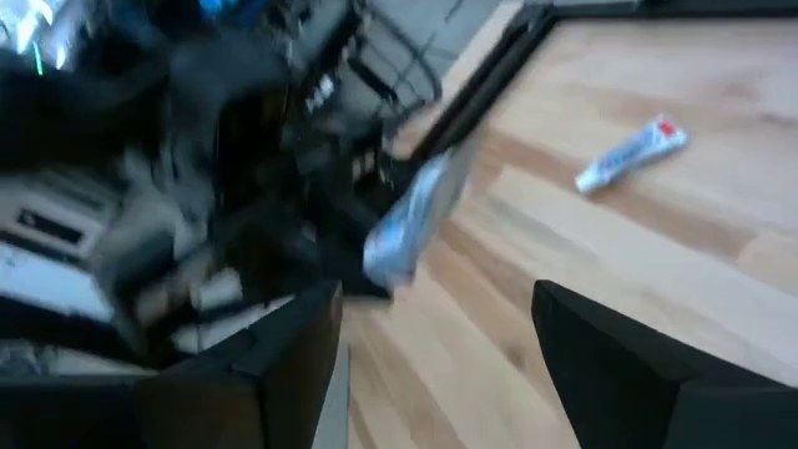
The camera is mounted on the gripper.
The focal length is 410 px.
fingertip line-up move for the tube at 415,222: left: 0.004 m, then up: 0.002 m
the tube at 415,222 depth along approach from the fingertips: 0.053 m
